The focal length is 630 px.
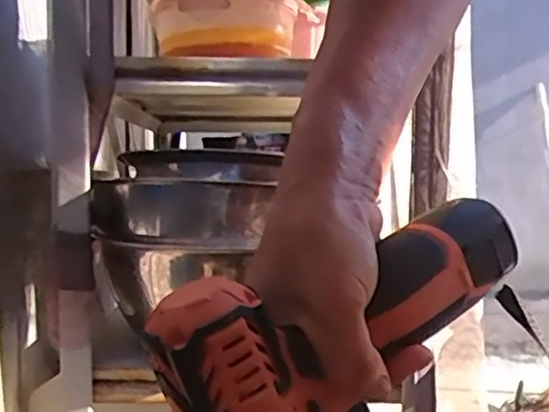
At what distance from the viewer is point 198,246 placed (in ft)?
1.747

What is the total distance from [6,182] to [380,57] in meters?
0.601

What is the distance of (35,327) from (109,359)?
0.351 m

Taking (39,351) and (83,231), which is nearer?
(83,231)

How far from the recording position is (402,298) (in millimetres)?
300

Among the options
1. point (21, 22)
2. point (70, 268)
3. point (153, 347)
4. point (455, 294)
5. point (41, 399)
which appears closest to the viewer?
point (153, 347)

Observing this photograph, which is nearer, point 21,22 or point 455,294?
point 455,294

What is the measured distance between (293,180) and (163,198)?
297 millimetres

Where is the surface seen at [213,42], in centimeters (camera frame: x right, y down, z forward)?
(-5.5, -14.8, 57.3)

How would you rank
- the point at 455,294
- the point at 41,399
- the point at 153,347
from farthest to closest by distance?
the point at 41,399 → the point at 455,294 → the point at 153,347

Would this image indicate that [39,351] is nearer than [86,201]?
No

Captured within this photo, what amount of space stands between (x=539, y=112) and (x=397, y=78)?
2.547 metres

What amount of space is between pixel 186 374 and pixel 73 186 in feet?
1.148

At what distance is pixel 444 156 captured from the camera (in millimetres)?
569

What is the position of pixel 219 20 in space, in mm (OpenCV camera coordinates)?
(-50, -167, 569)

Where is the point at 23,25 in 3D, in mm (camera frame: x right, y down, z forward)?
(-520, -375, 1286)

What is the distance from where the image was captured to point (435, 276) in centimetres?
30.8

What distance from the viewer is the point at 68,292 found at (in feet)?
1.812

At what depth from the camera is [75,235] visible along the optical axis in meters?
0.552

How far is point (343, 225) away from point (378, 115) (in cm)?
7.3

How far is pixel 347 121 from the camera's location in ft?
1.057

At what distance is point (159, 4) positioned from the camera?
1.981 ft

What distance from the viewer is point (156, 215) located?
22.83 inches
